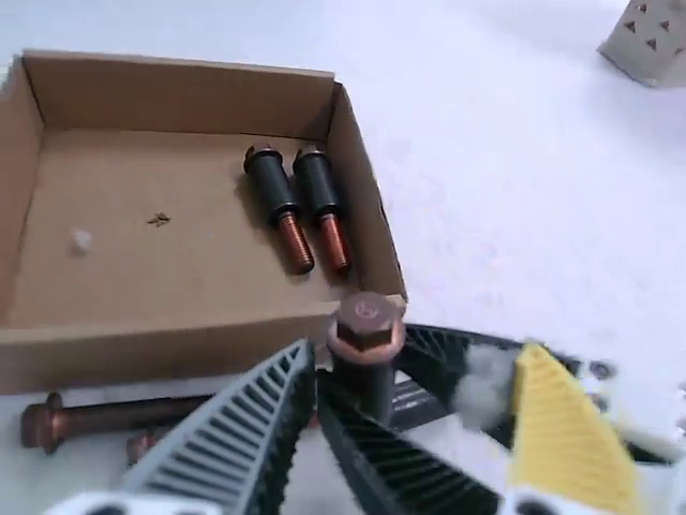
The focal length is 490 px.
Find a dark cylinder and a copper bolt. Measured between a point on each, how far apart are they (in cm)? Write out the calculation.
Dark cylinder: at (263, 165), depth ≈ 24.9 cm
Copper bolt: at (289, 227), depth ≈ 23.7 cm
Offset in the image plane ≈ 3.6 cm
Depth offset = 24.9 - 23.7 = 1.2 cm
Straight-line distance = √(offset in the image plane² + depth offset²) = √(3.6² + 1.2²) = 3.8 cm
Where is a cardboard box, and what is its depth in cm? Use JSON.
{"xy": [113, 140], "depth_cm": 26.2}
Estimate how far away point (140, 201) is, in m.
0.243
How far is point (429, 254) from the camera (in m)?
0.254
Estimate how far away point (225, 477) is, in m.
0.079
